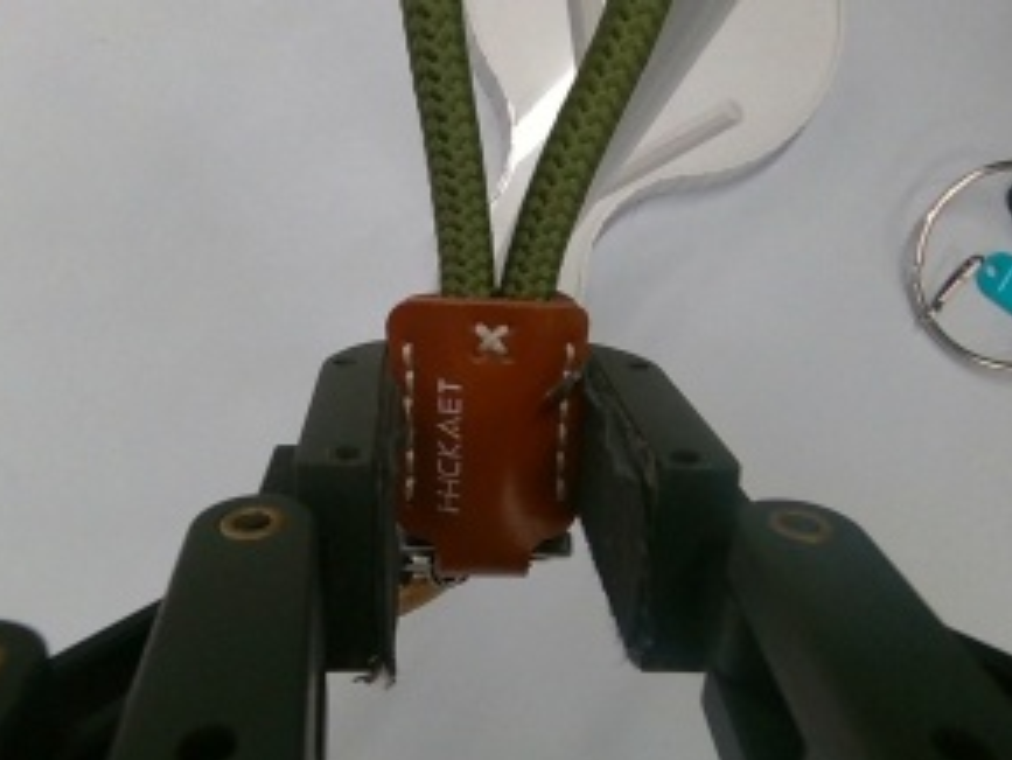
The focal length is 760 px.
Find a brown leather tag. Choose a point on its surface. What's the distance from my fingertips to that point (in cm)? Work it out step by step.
Where the fingertips would meet: pixel (471, 387), depth ≈ 10.8 cm
Brown leather tag: pixel (484, 358), depth ≈ 9.8 cm
Ahead = object depth − fingertip depth = 9.8 − 10.8 = -1.0 cm
Right of the fingertips ≈ 0.1 cm
Down from the fingertips ≈ -0.3 cm
Distance = √(ahead² + right² + down²) = √((-1.0)² + 0.1² + (-0.3)²) = 1.0 cm
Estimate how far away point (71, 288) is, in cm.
29.6
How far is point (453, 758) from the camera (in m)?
0.288
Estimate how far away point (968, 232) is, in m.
0.339
